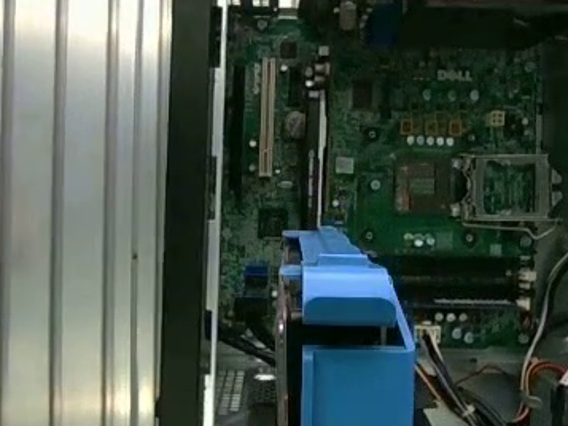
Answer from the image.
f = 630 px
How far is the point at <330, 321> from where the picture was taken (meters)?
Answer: 0.119
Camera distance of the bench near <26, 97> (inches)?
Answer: 18.9
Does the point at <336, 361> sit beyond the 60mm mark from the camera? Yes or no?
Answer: yes
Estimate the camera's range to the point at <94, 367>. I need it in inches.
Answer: 19.2
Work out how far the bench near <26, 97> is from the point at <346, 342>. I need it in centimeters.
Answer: 42.8
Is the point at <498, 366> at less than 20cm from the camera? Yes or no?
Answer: no
